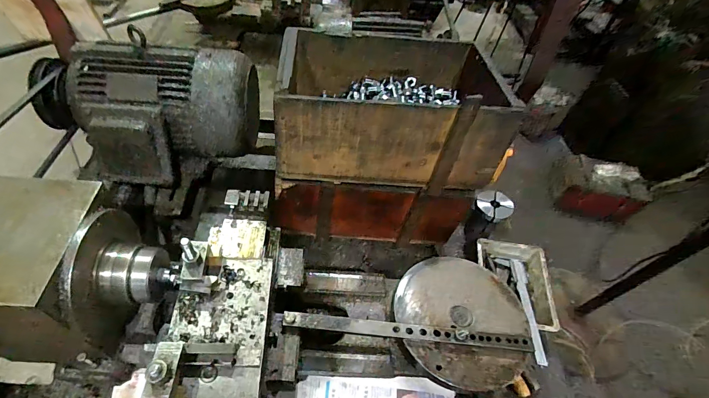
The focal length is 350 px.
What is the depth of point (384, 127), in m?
0.529
